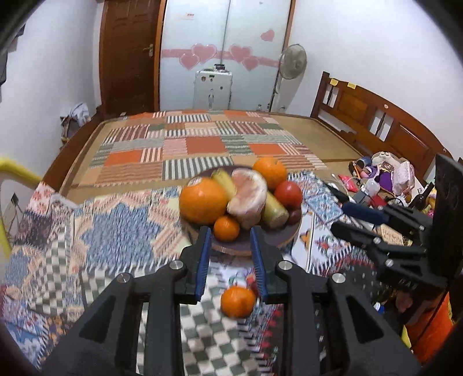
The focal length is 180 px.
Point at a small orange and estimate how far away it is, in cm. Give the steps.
Position in the image: (225, 226)
Edge pixels: (226, 215), (226, 241)
Size in pixels = 241 − 215 = 26 px
Real size ≈ 3.4 cm
Distance from the camera = focal length × real size ÷ size in pixels = 180 × 3.4 ÷ 26 = 23.5 cm
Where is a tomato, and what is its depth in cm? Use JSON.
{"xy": [288, 193], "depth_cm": 26.0}
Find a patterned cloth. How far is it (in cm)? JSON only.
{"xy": [171, 145], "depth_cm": 79.5}
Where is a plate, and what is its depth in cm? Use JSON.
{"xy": [280, 237], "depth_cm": 24.1}
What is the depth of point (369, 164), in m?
0.885
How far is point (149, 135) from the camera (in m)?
0.856
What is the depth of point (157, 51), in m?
1.342
